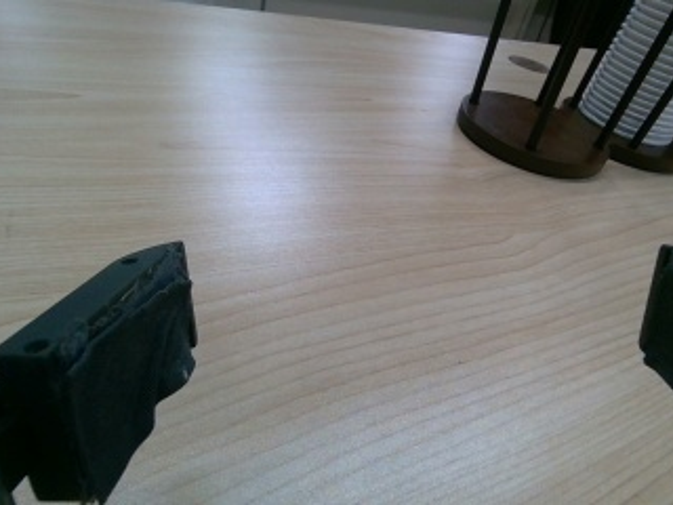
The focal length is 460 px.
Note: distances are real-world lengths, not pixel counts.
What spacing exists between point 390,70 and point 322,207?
8.56 inches

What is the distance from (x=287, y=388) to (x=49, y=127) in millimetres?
177

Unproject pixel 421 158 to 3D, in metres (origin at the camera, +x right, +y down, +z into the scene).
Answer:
(0.050, -0.055, 0.266)

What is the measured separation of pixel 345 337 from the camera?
0.156 metres

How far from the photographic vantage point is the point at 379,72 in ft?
1.202

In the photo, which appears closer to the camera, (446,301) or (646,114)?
(446,301)

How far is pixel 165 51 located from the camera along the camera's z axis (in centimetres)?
31.7

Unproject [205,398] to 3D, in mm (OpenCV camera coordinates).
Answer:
(-37, 41, 132)

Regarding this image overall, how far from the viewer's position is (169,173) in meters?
0.211

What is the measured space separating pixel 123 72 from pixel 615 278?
29.6 centimetres

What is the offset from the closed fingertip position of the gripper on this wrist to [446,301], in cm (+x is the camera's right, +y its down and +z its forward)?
(2.6, 1.2, 6.5)

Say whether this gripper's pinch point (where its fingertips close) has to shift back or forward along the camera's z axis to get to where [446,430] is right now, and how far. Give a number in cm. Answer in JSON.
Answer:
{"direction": "forward", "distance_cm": 2.3}

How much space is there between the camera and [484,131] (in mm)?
288

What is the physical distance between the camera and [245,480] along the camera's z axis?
116 millimetres

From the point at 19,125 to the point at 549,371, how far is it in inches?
9.89

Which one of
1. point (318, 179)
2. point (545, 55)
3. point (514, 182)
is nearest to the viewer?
point (318, 179)

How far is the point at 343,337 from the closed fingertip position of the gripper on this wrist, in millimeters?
51

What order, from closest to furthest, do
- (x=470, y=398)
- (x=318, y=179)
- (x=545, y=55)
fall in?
(x=470, y=398), (x=318, y=179), (x=545, y=55)

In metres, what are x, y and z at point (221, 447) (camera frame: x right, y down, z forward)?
(-0.030, 0.051, 0.122)

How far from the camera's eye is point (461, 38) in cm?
51.0

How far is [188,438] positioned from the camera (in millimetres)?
122

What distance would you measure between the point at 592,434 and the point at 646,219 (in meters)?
0.176

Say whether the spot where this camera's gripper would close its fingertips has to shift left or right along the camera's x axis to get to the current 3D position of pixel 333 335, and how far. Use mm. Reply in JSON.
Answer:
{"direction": "left", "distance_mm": 19}

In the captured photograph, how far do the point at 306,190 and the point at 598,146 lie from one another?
0.215 m

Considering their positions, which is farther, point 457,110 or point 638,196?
point 457,110

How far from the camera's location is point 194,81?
0.950ft

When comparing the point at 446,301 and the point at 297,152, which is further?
the point at 297,152
